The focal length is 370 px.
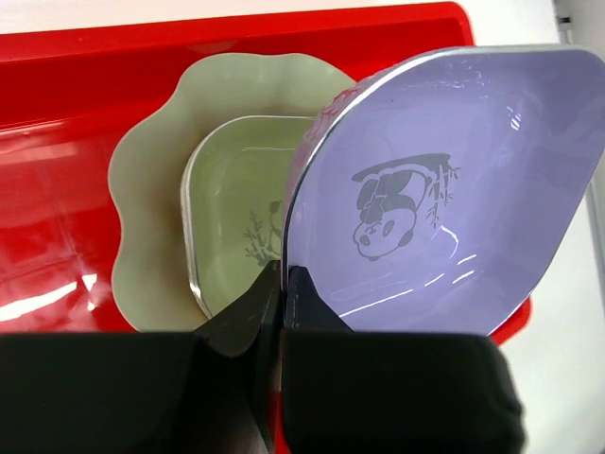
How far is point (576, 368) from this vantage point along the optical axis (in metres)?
0.522

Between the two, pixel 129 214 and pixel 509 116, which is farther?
pixel 129 214

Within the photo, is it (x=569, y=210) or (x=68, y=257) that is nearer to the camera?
(x=569, y=210)

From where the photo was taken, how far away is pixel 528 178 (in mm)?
177

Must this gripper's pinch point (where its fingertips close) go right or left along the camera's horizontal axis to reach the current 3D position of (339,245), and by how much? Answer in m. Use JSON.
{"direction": "right", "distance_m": 0.023}

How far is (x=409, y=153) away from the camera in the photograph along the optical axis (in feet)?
0.537

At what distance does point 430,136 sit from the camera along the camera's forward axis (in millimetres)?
162

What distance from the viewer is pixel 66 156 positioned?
0.769ft

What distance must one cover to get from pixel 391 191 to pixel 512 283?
0.082m

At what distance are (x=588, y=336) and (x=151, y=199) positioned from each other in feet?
2.061

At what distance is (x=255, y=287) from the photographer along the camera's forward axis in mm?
115

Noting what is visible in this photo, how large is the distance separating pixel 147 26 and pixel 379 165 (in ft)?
0.462

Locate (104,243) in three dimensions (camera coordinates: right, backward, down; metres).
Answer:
(-0.131, -0.245, 0.009)

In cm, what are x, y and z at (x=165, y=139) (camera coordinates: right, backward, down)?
(-7.6, -20.7, -5.1)

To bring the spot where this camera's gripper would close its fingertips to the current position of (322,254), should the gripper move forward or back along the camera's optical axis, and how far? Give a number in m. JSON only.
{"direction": "forward", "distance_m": 0.020}

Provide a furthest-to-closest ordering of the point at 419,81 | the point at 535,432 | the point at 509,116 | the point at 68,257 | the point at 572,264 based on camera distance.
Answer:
the point at 572,264, the point at 535,432, the point at 68,257, the point at 509,116, the point at 419,81

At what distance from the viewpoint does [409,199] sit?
178 millimetres

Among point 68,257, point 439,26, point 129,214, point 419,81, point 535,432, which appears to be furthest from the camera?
point 535,432

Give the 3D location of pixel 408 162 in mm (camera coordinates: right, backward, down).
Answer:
(48, -166, -31)

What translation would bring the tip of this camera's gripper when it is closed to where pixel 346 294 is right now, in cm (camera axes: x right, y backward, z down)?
(2.8, -3.7, 1.6)

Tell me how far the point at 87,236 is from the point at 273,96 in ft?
0.501

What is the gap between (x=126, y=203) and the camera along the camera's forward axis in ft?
0.628

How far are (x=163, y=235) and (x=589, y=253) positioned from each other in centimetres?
60.0

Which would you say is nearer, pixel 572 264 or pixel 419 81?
pixel 419 81

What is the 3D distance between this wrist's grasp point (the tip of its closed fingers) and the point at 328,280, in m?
0.034

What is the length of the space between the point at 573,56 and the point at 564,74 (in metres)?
0.010

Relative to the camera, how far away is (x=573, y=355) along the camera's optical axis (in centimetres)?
51.9
